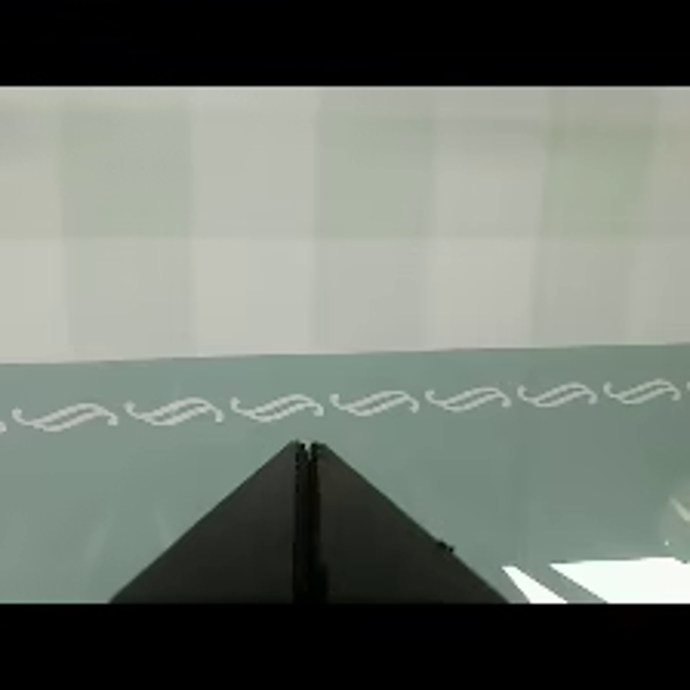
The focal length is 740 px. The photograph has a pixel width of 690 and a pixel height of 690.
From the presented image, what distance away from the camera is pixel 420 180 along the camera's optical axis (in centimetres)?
24.6

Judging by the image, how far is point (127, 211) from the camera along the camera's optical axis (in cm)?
23.1

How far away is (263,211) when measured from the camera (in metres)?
0.24

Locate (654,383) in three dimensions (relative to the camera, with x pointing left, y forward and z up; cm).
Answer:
(-12.7, 28.3, -1.0)

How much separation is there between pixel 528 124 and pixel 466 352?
80 millimetres

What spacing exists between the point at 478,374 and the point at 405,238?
0.06m

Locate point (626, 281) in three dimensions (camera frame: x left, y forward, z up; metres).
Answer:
(-0.111, 0.270, 0.027)

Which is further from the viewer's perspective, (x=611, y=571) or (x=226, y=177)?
(x=611, y=571)

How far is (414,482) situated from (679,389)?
0.11 meters

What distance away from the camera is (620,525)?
11.65 inches

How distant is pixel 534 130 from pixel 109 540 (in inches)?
7.96

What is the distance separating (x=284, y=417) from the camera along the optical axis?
10.15 inches

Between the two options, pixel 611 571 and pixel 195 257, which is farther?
pixel 611 571

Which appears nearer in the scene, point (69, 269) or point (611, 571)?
point (69, 269)

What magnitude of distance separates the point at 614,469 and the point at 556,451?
0.089ft

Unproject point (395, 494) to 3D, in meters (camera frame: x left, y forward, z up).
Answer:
(-0.027, 0.273, -0.051)

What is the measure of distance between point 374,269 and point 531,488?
10.7 centimetres

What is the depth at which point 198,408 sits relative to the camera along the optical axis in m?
0.25

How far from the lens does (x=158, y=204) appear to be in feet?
0.76

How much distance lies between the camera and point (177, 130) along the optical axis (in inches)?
8.98

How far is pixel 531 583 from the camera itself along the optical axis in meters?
0.29
